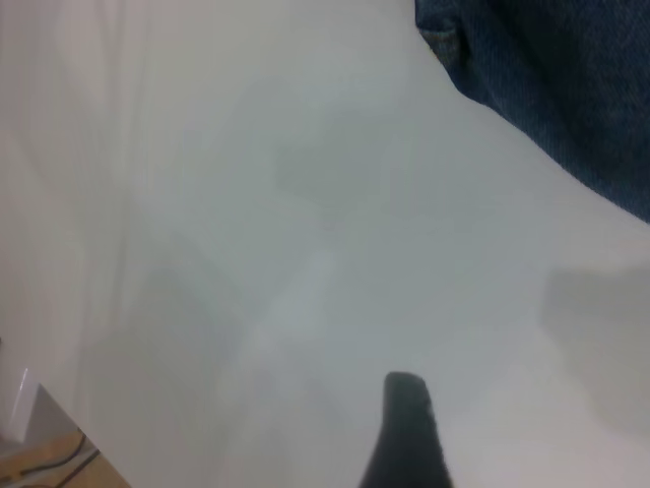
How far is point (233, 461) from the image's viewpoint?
31.1 cm

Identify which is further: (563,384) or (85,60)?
(85,60)

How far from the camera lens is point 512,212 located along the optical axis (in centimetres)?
22.2

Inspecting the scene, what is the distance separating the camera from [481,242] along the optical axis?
230mm

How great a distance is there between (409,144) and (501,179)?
0.038 metres

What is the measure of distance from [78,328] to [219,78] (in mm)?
178

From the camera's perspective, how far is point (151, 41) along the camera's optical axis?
1.029 ft

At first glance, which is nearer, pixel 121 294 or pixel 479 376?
pixel 479 376

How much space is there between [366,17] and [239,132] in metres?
0.078

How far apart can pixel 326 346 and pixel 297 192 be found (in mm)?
69

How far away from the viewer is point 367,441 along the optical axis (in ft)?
0.874

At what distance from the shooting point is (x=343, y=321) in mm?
266

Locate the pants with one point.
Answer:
[569,93]

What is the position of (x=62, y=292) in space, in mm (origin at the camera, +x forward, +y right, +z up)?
(374, -154, -26)

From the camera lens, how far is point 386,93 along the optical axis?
244 mm

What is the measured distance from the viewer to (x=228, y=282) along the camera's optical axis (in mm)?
300

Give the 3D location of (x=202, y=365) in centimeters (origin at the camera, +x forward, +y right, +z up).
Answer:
(31.5, -5.9, -5.9)
